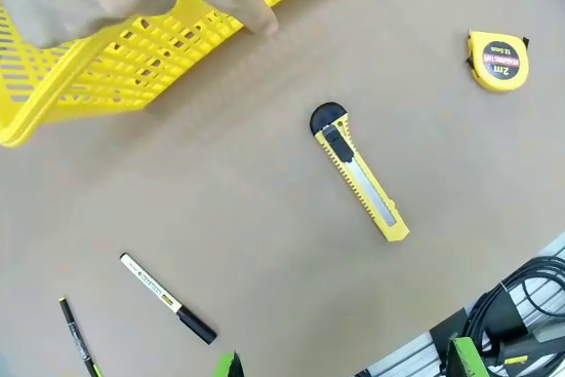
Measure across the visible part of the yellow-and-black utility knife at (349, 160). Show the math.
Real size ≈ 14.2 cm
Edge pixels: (321, 106), (391, 241)
Size in pixels = sqrt((391 - 321)^2 + (241 - 106)^2) = 152 px
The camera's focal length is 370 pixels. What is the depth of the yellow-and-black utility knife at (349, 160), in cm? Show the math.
Depth = focal length * real size / size in pixels = 370 * 14.2 / 152 = 34.6 cm
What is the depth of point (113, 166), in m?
0.354
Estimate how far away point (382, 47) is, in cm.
31.8
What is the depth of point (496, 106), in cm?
32.3
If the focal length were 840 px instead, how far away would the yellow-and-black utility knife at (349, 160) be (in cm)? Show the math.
Depth = focal length * real size / size in pixels = 840 * 14.2 / 152 = 78.5 cm
